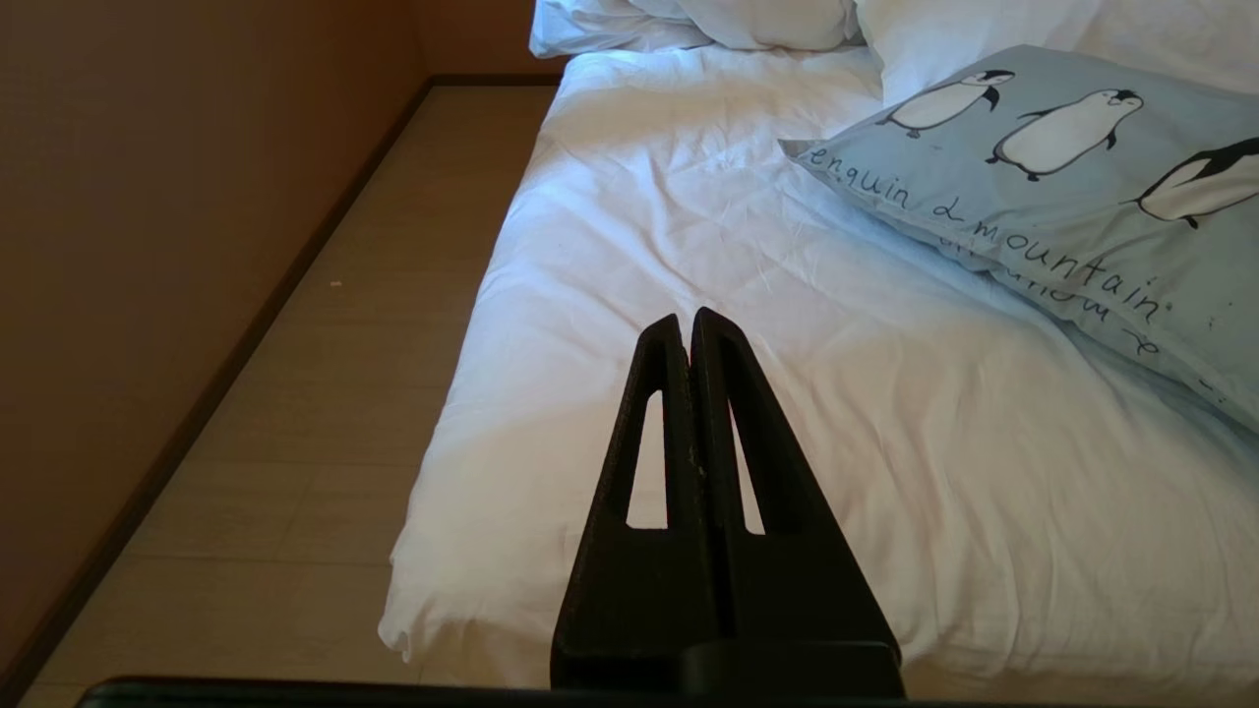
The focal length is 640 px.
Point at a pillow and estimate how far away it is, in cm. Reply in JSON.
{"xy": [1061, 186], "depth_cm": 51.6}
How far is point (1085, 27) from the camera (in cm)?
78.7
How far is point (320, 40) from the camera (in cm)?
170.8
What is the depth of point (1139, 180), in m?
0.487
